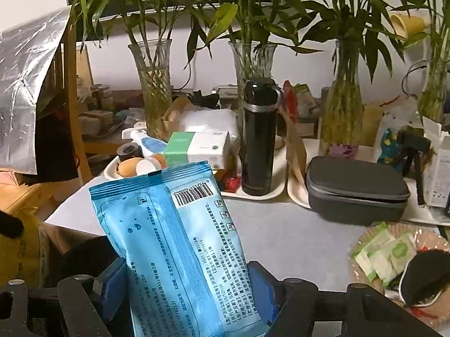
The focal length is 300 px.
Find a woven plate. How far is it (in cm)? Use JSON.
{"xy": [426, 240], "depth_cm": 41.3}
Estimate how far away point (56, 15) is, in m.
0.748
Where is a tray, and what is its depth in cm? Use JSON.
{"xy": [426, 215], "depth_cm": 49.5}
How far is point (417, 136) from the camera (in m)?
0.481
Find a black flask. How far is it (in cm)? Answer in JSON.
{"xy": [262, 94], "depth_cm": 48.9}
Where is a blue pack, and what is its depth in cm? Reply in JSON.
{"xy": [169, 222], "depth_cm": 13.0}
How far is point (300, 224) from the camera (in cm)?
53.0
